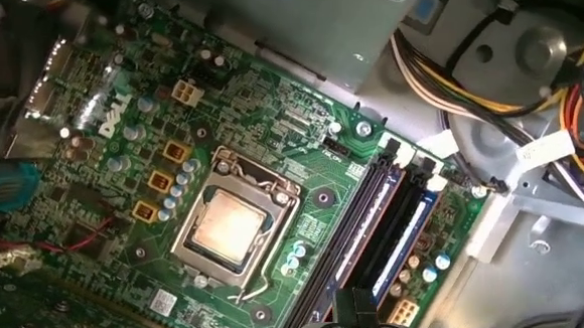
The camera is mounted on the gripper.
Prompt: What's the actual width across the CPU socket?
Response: 50 millimetres

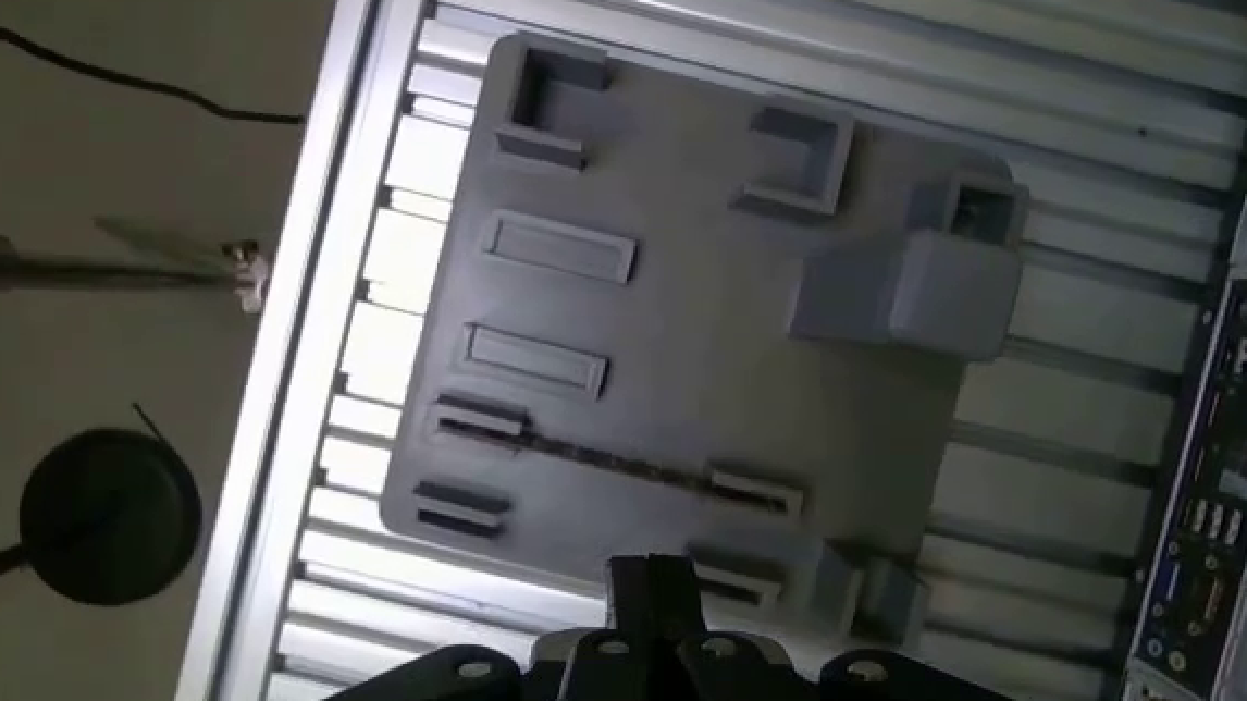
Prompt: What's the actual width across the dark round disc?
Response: 237 millimetres

